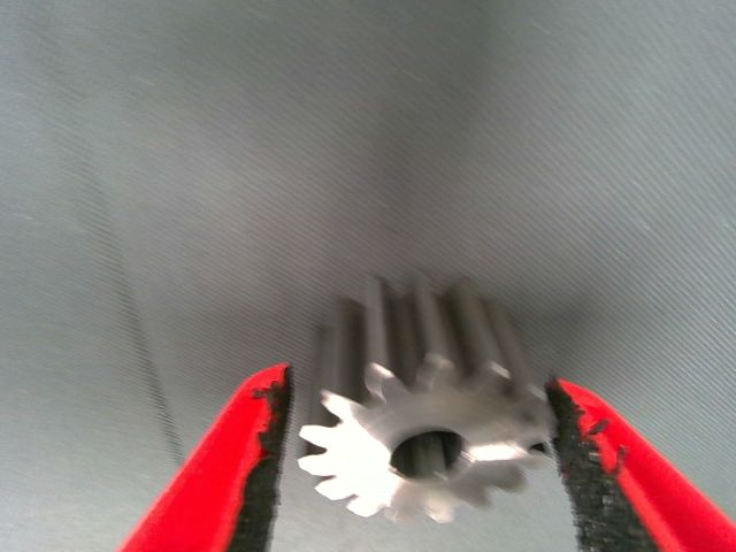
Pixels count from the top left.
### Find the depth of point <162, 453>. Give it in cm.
13.0 cm

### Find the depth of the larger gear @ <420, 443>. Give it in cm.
8.6 cm

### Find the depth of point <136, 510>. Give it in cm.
14.7 cm

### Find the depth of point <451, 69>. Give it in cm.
7.7 cm

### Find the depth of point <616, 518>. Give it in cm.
6.6 cm

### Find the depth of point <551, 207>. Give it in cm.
9.2 cm

